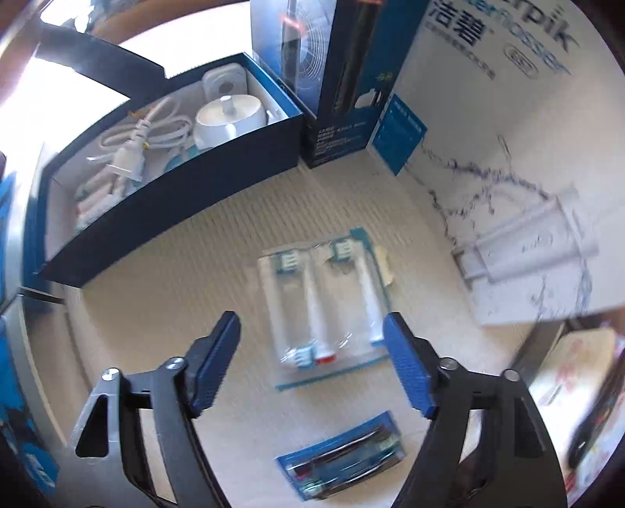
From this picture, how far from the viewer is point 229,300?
14.1 cm

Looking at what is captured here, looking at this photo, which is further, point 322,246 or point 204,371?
point 322,246

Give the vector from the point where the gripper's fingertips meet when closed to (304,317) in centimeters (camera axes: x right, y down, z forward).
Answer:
(-0.4, 0.3, 1.4)

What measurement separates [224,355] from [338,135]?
15.2 centimetres

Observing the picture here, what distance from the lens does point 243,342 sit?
0.135 meters

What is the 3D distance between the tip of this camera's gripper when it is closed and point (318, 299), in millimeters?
20

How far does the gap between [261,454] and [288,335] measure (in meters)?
0.088

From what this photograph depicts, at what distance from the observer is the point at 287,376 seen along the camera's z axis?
0.433 feet

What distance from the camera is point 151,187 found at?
0.112 metres

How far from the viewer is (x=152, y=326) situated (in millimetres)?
129

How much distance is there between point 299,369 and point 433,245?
0.132 metres

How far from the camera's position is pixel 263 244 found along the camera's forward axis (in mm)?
154

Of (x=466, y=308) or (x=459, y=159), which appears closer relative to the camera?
(x=459, y=159)

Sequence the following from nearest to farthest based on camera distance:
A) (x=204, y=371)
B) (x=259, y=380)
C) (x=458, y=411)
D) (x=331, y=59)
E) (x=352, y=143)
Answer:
(x=458, y=411) < (x=204, y=371) < (x=331, y=59) < (x=259, y=380) < (x=352, y=143)

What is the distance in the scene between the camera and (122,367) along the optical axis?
0.115m

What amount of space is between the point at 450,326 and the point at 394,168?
0.131m

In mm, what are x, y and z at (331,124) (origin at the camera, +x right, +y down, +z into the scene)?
(14, -83, 141)

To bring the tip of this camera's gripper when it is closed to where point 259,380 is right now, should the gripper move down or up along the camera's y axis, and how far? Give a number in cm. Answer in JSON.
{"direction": "down", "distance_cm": 4.2}

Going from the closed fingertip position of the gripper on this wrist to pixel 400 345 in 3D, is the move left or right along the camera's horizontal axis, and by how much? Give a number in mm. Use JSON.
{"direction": "right", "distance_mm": 35}

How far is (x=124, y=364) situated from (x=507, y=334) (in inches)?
12.38

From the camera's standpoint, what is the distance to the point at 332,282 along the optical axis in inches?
5.99

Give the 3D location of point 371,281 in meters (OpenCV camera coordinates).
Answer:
(0.041, 0.020, 0.154)

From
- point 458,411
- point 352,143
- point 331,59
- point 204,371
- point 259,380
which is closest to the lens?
point 458,411

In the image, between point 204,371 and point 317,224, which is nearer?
point 204,371

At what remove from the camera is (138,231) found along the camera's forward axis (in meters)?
0.131

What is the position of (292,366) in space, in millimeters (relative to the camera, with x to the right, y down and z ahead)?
(-11, 70, 134)

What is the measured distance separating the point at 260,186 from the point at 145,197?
0.082 meters
